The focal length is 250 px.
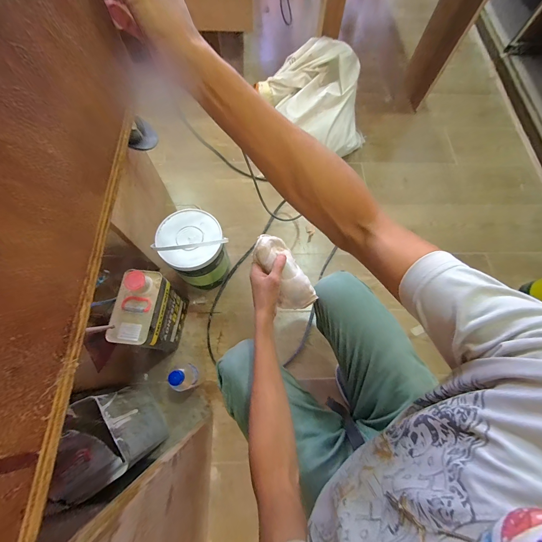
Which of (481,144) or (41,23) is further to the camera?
(481,144)

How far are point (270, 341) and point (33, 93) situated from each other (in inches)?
16.40

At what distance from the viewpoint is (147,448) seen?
579mm

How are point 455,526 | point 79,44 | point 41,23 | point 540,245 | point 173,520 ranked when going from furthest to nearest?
point 540,245 > point 173,520 > point 79,44 > point 41,23 > point 455,526

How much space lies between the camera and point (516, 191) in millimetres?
1038

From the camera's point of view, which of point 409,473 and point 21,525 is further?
point 409,473

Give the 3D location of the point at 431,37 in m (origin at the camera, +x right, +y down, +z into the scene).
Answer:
(0.609, -0.887, 0.964)

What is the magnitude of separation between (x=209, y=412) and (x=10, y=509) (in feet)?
2.016

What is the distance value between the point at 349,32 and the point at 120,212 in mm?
1770

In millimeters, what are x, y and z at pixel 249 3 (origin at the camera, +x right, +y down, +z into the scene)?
(-99, -1217, 1158)

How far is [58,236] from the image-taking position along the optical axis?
0.653 ft

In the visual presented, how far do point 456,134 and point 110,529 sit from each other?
1559 mm

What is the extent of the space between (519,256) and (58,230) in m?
1.299

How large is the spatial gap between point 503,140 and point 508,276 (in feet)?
2.171

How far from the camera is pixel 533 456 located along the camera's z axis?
0.161 metres

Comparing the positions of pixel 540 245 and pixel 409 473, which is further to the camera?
pixel 540 245

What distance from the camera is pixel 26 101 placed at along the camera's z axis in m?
0.173

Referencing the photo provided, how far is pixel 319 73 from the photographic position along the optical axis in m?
0.867

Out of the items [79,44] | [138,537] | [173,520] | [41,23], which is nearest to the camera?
[41,23]

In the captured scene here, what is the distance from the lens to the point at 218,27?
1.217 metres

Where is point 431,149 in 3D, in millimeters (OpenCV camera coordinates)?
(691, -521, 1093)

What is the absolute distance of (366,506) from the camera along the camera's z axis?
23.2cm

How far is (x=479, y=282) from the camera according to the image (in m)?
0.218
